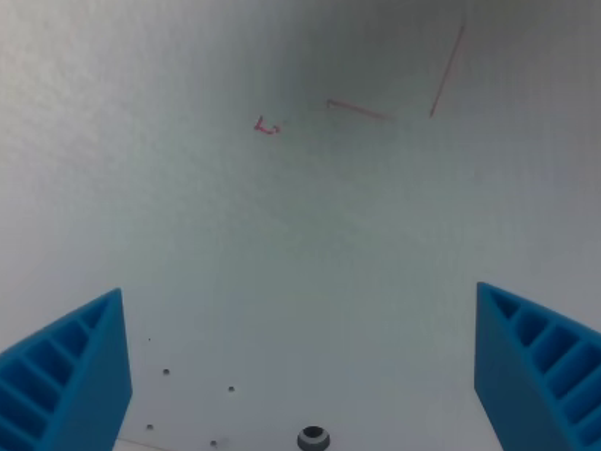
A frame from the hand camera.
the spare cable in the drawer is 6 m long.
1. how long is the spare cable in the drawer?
6 m
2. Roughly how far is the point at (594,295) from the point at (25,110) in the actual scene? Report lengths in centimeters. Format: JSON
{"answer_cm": 30}
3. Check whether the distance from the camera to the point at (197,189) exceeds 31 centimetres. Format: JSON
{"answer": true}
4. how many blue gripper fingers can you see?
there are two blue gripper fingers.
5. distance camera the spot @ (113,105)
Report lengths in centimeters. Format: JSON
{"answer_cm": 42}
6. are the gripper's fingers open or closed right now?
wide open
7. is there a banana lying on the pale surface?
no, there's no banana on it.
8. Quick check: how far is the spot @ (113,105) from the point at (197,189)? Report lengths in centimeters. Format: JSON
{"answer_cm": 6}
